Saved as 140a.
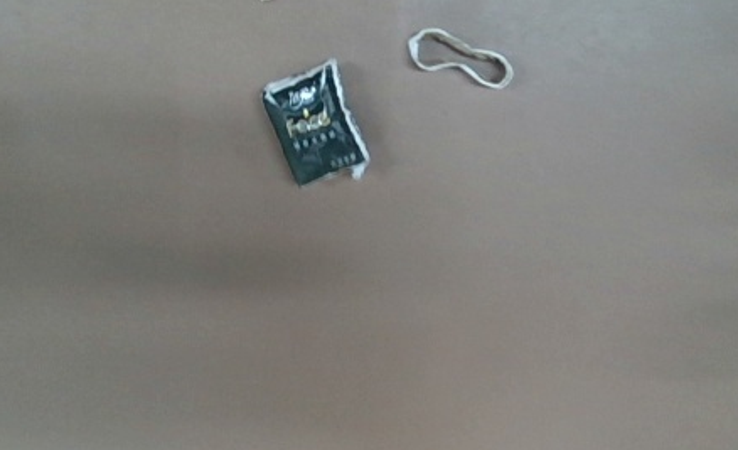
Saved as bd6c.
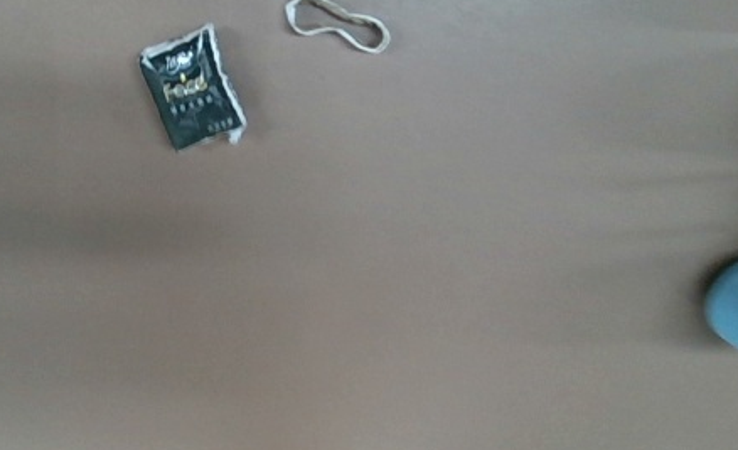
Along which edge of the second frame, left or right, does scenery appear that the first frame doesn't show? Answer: right
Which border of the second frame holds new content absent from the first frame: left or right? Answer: right
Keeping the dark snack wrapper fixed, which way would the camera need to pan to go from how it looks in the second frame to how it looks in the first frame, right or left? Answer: left
